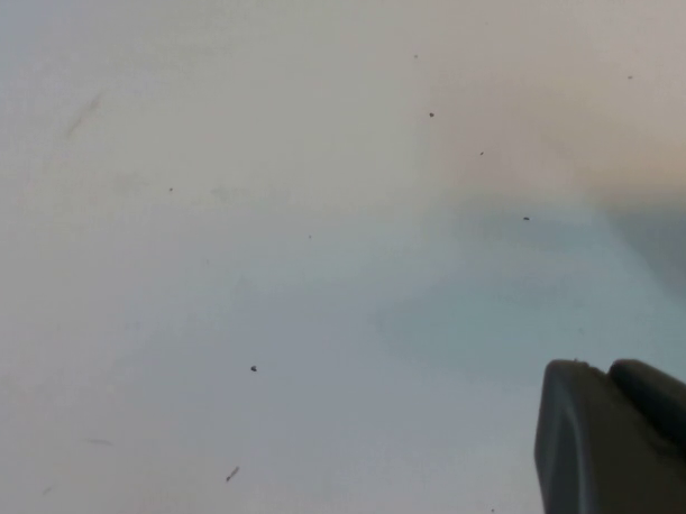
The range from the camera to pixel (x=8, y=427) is 276 millimeters.
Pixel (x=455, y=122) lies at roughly 383 millimeters from the camera.
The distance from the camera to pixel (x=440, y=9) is 468 millimeters.
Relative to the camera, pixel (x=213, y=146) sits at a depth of 384 millimeters.
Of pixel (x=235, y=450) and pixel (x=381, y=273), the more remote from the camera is pixel (x=381, y=273).
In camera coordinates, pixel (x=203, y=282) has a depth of 320 millimeters.
